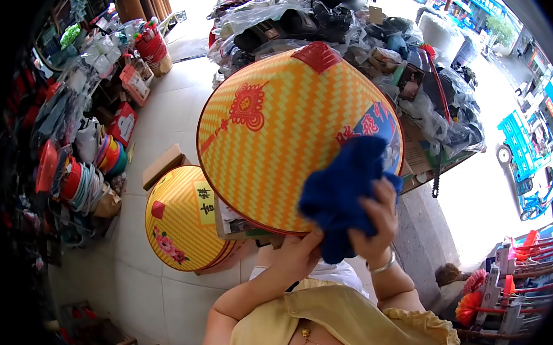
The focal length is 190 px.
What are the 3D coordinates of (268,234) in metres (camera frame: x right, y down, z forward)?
(-0.019, 0.137, 0.405)

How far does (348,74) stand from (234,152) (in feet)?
0.641

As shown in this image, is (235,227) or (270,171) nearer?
(270,171)

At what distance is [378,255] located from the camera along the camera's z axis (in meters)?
0.237

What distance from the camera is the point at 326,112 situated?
0.725 feet

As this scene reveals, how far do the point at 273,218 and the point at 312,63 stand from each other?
0.218m

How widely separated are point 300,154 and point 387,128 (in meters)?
0.170

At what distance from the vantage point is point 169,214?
51.8 cm

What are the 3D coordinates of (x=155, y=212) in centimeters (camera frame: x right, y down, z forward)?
(-37.9, 12.4, 50.0)

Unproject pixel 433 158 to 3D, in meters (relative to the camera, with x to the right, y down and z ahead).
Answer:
(0.481, -0.041, 0.438)

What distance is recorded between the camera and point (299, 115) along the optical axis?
0.740ft

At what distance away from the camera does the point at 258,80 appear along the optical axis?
25.0 cm

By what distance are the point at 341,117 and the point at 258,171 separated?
0.431ft

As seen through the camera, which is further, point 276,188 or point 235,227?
point 235,227

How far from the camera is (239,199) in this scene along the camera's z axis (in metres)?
0.284

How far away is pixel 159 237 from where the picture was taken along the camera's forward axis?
0.537 metres

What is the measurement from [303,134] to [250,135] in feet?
0.235

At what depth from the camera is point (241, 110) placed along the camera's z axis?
26.2cm

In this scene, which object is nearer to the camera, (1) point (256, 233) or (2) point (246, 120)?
(2) point (246, 120)

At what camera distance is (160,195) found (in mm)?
555

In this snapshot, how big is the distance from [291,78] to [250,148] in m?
0.108
